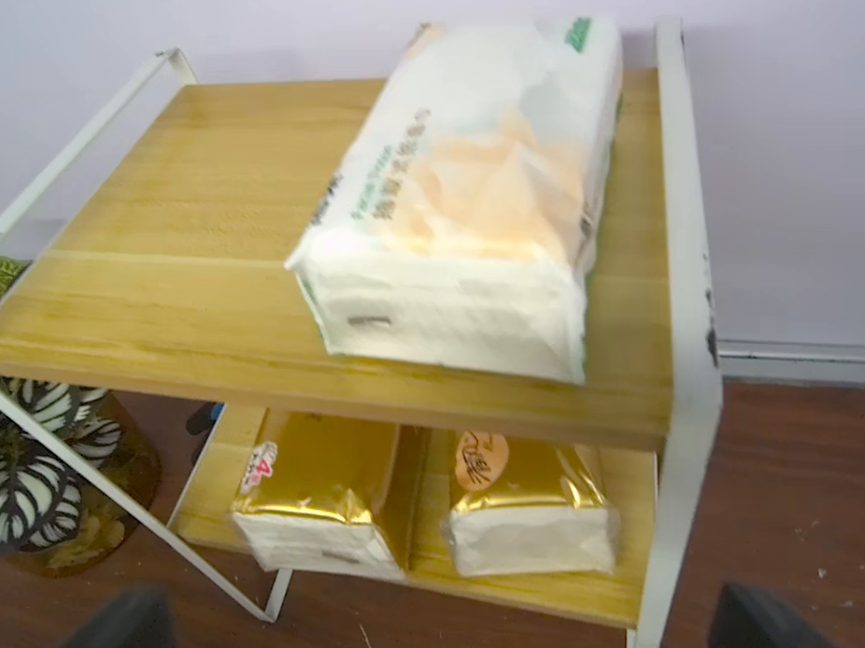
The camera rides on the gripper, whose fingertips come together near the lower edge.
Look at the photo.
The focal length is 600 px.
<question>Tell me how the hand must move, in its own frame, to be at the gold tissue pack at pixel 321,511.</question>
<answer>4.8 cm left / 12.9 cm down / 14.5 cm forward</answer>
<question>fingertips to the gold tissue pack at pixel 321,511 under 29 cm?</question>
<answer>yes</answer>
